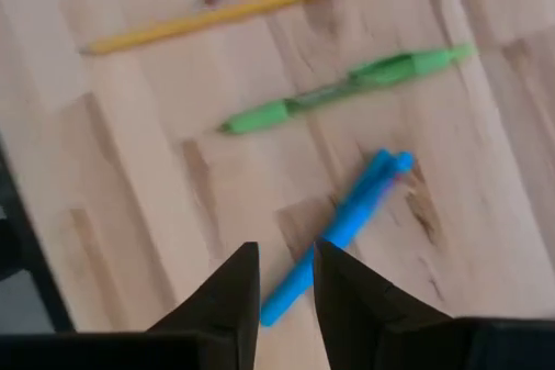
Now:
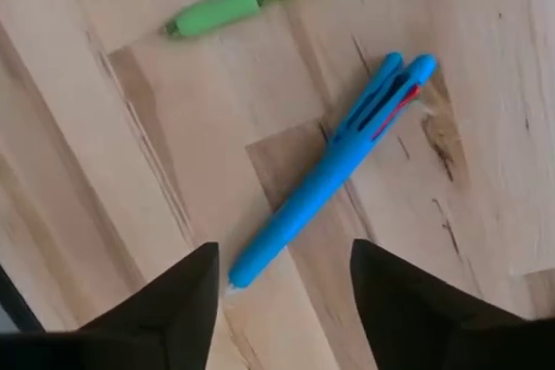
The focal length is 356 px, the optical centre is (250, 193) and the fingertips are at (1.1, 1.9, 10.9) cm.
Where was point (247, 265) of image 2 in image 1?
[272, 306]
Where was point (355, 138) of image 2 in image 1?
[356, 208]
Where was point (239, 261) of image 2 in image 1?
[267, 304]
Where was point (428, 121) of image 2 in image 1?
[411, 197]
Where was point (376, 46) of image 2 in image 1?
[371, 145]
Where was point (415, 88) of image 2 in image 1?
[398, 173]
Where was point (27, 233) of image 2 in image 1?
[92, 275]
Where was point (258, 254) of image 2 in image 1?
[281, 298]
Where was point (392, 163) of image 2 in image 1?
[386, 228]
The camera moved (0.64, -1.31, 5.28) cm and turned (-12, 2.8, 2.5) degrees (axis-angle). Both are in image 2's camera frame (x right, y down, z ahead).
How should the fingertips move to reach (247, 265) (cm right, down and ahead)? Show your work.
Match in image 1: (272, 306)
Lens distortion: small
Without the rotation = (272, 306) rotated by (12, -2.8, -2.5) degrees = (257, 227)
Disparity in y = 227 − 265 = -38 px
Pixels from centre = 227 − 193 = 34 px
Depth = (focal length × move down − pixels from centre × move ahead) ÷ disparity = (356 × (-1.31) − 34 × 5.28) ÷ (-38) = (-466.36 − 179.52) ÷ (-38) = -645.88 ÷ (-38) = 17.0 cm
Right of the camera = (x − centre x) × depth ÷ focal length = (247 − 250) × 17.0 ÷ 356 = -0.1 cm
Down from the camera = (y − centre y) × depth ÷ focal length = (265 − 193) × 17.0 ÷ 356 = 3.4 cm
From the fingertips = (right, down, depth) − fingertips = (-0.1, 3.4, 17.0) − (1.1, 1.9, 10.9) = (-1.2, 1.5, 6.1) cm
Between the fingers? no
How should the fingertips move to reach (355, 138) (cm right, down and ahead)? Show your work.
Match in image 1: (356, 208)
Lens distortion: small
Without the rotation = (356, 208) rotated by (12, -2.8, -2.5) degrees = (338, 129)
Disparity in x = 338 − 355 = -17 px
Pixels from centre = 338 − 250 = 88 px
Depth = (focal length × move right − pixels from centre × move ahead) ÷ disparity = (356 × 0.64 − 88 × 5.28) ÷ (-17) = (227.84 − 464.64) ÷ (-17) = -236.8 ÷ (-17) = 13.9 cm
Right of the camera = (x − centre x) × depth ÷ focal length = (355 − 250) × 13.9 ÷ 356 = 4.1 cm
Down from the camera = (y − centre y) × depth ÷ focal length = (138 − 193) × 13.9 ÷ 356 = -2.1 cm
From the fingertips = (right, down, depth) − fingertips = (4.1, -2.1, 13.9) − (1.1, 1.9, 10.9) = (3.0, -4.0, 3.0) cm
Between the fingers? no
